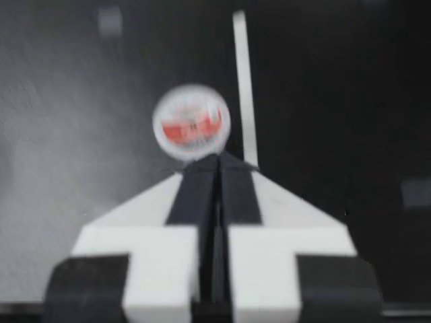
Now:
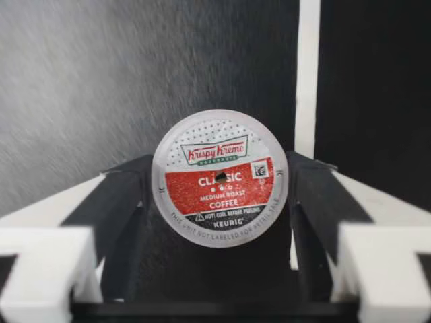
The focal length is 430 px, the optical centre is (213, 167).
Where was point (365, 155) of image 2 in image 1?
[286, 112]
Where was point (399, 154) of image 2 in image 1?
[307, 109]
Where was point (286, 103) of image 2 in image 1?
[234, 88]
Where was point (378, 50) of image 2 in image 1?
[284, 54]
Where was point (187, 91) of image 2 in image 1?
[175, 89]
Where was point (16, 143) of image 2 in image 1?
[73, 132]
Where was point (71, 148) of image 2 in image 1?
[107, 130]
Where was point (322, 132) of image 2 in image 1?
[258, 101]
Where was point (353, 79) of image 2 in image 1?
[272, 71]
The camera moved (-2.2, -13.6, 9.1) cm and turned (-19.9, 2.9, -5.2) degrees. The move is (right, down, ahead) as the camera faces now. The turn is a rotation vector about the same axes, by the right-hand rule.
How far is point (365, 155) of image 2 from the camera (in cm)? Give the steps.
In image 1: (286, 112)
Lens distortion: small
With the camera's turn undone = (286, 112) rotated by (19.9, -2.9, 5.2) degrees = (283, -45)
Shift in y = -45 - 155 = -200 px
Pixels from centre = -45 - 167 = -212 px
Depth = (focal length * move down - pixels from centre * move ahead) / shift = (430 * (-13.6) - (-212) * 9.1) / (-200) = (-5848 - (-1929.2)) / (-200) = -3918.8 / (-200) = 19.6 cm
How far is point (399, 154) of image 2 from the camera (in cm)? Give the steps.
In image 1: (307, 109)
Lens distortion: small
With the camera's turn undone = (307, 109) rotated by (19.9, -2.9, 5.2) degrees = (306, -47)
Shift in y = -47 - 154 = -201 px
Pixels from centre = -47 - 167 = -214 px
Depth = (focal length * move down - pixels from centre * move ahead) / shift = (430 * (-13.6) - (-214) * 9.1) / (-201) = (-5848 - (-1947.4)) / (-201) = -3900.6 / (-201) = 19.4 cm
